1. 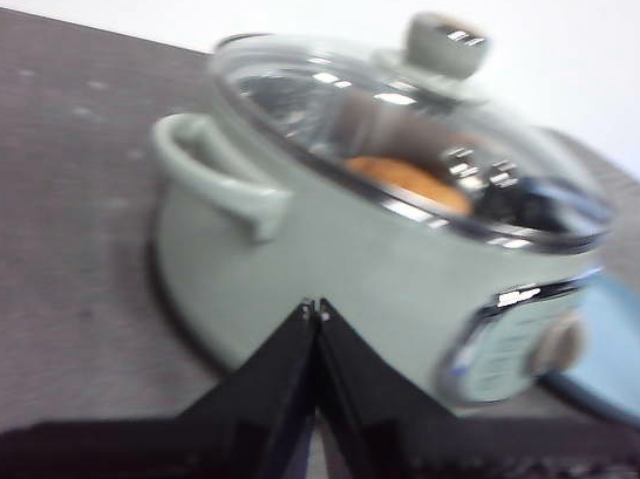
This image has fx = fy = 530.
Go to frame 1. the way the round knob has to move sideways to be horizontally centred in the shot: left.
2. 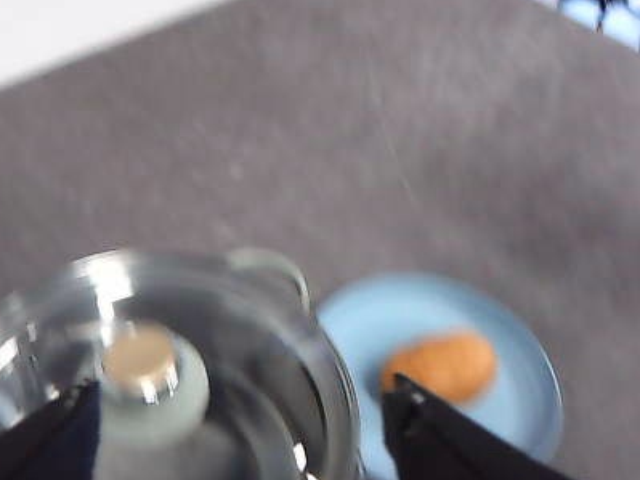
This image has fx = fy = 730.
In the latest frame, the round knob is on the left.
